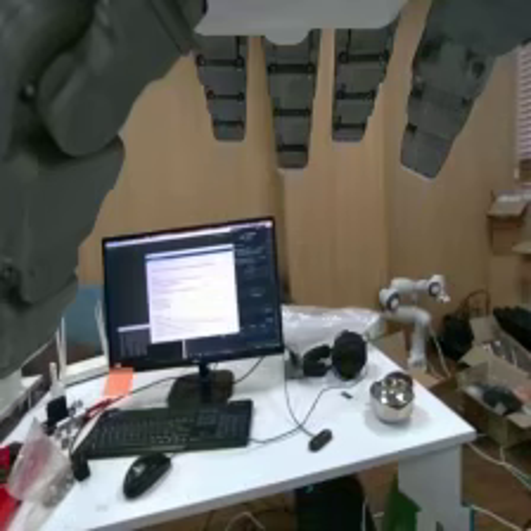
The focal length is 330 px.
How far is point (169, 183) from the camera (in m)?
2.657
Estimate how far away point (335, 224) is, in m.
2.604
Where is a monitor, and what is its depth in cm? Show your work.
Pixel: (197, 297)
Endpoints: (109, 320), (279, 306)
Size in the image = sqrt((279 - 109)^2 + (320 - 306)^2) = 171 px
Physical size: about 53.1 cm
Distance = focal length * physical size / size in the image = 330 * 53.1 / 171 = 102.5 cm
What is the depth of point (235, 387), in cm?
104.5
